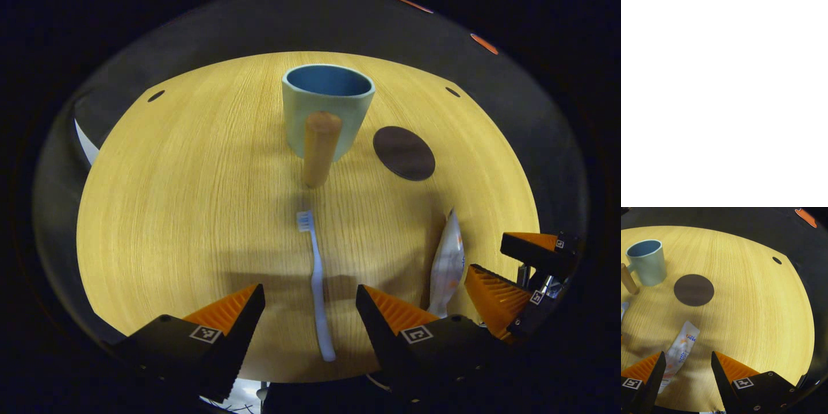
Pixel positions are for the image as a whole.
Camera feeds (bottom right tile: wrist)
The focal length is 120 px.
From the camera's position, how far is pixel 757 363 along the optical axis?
0.201 metres

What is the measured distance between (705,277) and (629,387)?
0.264 meters

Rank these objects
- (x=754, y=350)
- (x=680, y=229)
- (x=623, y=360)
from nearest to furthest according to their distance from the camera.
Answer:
(x=623, y=360), (x=754, y=350), (x=680, y=229)

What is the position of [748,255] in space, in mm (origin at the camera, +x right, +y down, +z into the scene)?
(100, -211, 359)

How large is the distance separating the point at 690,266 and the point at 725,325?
7.27 inches

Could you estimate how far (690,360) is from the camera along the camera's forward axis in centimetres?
16.8

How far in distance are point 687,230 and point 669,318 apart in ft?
1.478

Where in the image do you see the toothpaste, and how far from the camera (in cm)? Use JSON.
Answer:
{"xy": [679, 352], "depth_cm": 16.0}

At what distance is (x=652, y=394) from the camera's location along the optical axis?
60mm

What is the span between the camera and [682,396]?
13.4 centimetres

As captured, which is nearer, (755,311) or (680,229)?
(755,311)

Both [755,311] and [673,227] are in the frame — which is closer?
[755,311]

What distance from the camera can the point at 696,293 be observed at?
0.228 meters

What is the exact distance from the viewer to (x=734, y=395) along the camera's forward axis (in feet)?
0.220

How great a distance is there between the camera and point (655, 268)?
0.174 meters

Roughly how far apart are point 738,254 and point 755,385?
0.382 meters

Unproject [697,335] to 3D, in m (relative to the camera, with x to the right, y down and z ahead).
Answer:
(-0.045, 0.047, 0.188)

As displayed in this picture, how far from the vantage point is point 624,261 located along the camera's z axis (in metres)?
0.219
